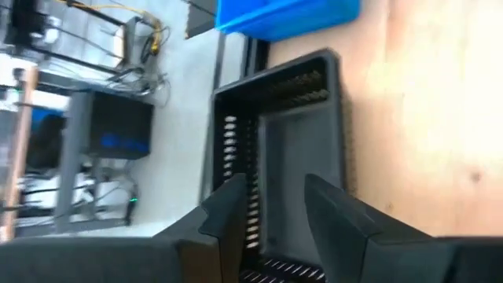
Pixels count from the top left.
Input: what's the side-to-side gap from the fingers to the askew black basket at (278, 142)
Use inches. Leave out the unit. Count right as positive.
Output: 0.5
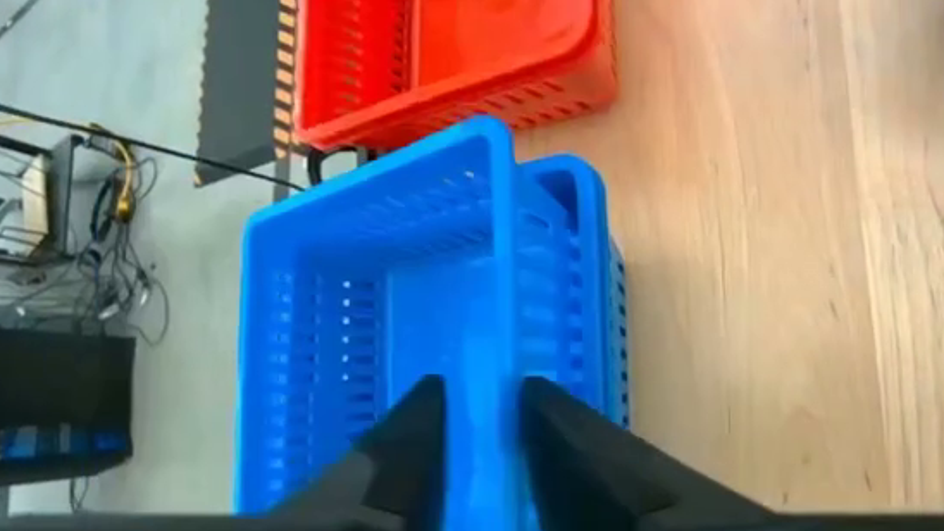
Input: what's the side-to-side gap from the fingers to the blue basket at (434, 268)
Use inches. Leave out the unit. Positive means right.
Output: -0.4
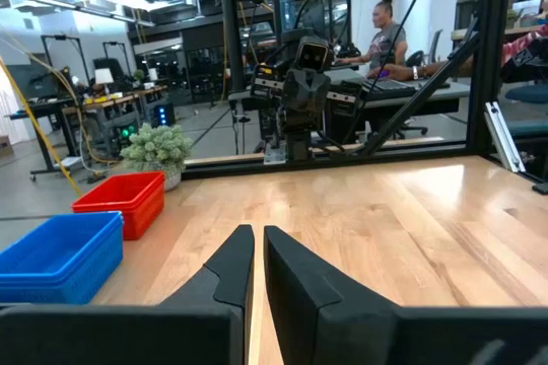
Input: what's the side-to-side gap from the fingers to the blue basket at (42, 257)
Use inches. Leave out the unit. Positive means right.
Output: -10.5
